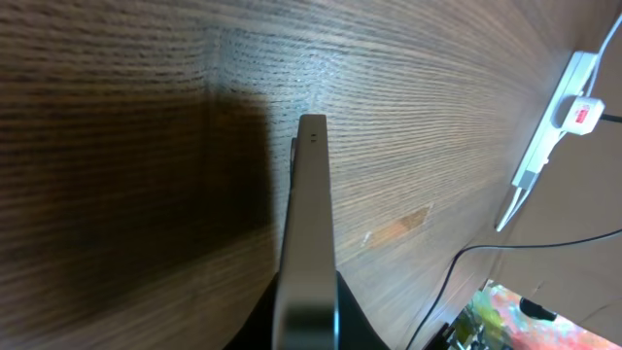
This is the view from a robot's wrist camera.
Question: From the camera's point of view, which is nearer: the point at (131, 133) or the point at (224, 290)?
Answer: the point at (131, 133)

Question: what is distance of the point at (155, 68) to the camera
I need it in inches. A rough figure will do.
Answer: about 3 inches

Question: Depth comparison between the point at (27, 248) and the point at (175, 323): which is farther?
Answer: the point at (175, 323)

Question: What's the distance between the point at (269, 290) and the point at (131, 133) (inches)? A rough figure will do.
Answer: about 2 inches

Question: what depth is the point at (259, 50) at
I need it in inches. A rough figure will do.
Answer: about 3 inches

